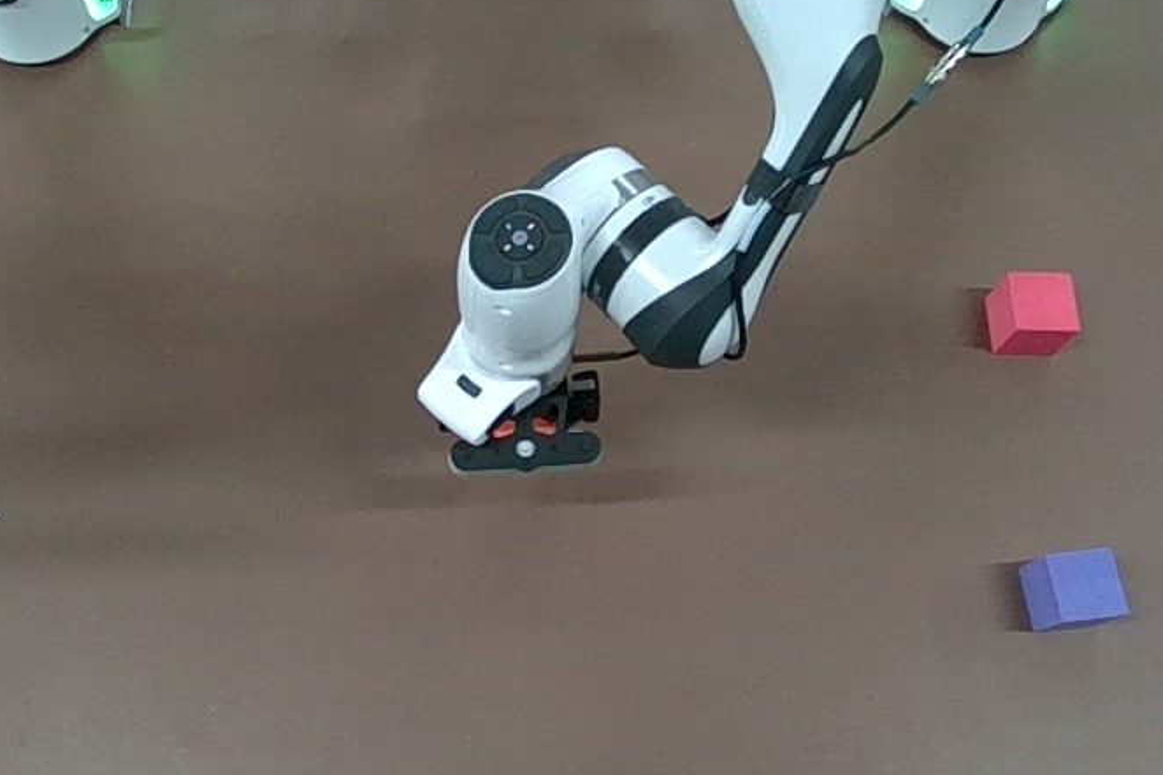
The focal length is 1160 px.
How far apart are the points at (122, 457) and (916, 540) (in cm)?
76.5
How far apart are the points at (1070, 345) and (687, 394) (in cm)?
38.2
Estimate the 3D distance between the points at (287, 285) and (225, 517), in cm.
25.0
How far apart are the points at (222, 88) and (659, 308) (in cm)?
70.0
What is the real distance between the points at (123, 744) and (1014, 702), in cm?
79.6
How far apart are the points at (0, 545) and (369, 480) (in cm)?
35.5
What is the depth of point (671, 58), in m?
1.285
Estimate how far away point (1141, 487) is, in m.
1.102
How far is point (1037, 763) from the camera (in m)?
1.015
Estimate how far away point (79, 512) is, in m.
1.115
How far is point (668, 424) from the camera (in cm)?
112.9
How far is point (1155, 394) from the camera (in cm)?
113.6
